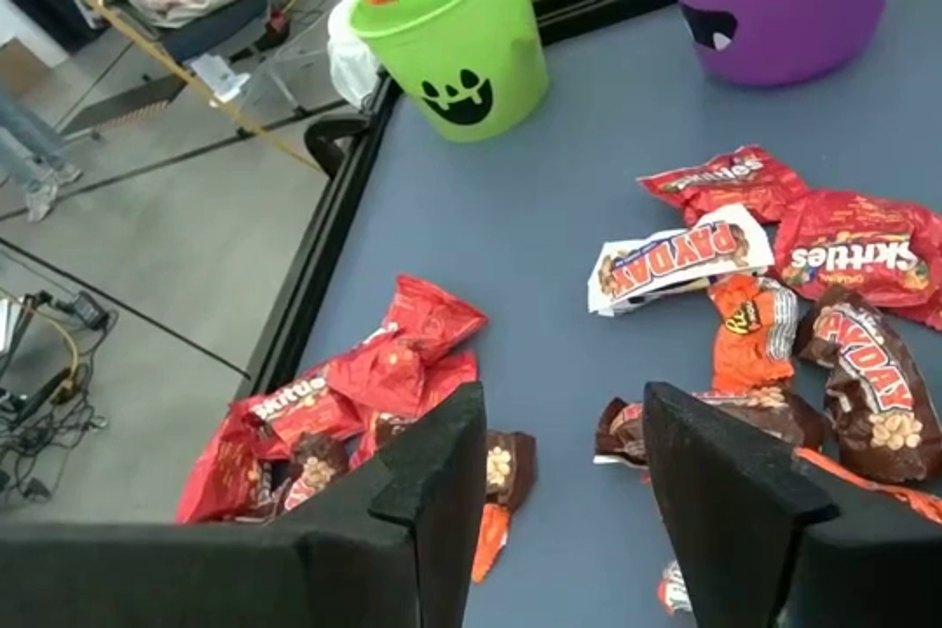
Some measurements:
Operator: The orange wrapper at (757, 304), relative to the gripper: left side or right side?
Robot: right
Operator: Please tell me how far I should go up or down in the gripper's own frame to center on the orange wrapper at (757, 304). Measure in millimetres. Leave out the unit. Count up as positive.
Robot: -29
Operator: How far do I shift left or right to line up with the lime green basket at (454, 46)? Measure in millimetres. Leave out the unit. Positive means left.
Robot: 55
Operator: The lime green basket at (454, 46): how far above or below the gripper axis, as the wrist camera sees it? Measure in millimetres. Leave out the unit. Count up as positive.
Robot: 102
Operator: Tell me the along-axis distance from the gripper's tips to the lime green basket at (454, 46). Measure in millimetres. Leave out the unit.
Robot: 347
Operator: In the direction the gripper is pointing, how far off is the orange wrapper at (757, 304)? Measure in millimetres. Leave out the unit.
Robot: 157
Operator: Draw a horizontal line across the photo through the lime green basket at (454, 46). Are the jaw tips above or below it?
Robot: below
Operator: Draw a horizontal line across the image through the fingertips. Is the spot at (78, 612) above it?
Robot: no
